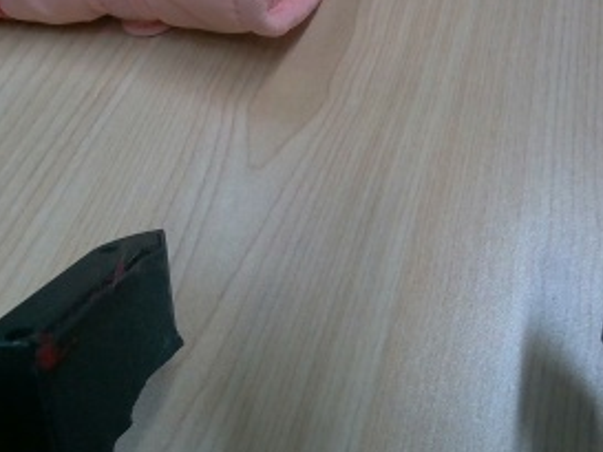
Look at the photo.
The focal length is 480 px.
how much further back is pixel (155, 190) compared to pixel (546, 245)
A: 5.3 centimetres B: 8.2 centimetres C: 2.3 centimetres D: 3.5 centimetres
C
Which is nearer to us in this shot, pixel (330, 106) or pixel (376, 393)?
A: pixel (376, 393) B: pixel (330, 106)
A
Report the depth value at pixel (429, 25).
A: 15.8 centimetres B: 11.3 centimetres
A
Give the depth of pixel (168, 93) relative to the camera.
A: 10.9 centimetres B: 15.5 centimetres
B
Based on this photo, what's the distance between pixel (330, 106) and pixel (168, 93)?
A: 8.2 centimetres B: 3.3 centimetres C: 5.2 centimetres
C
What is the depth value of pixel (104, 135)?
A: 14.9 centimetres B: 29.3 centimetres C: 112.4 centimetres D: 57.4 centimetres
A
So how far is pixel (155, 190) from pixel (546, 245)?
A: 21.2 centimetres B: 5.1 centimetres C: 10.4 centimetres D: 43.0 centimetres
C
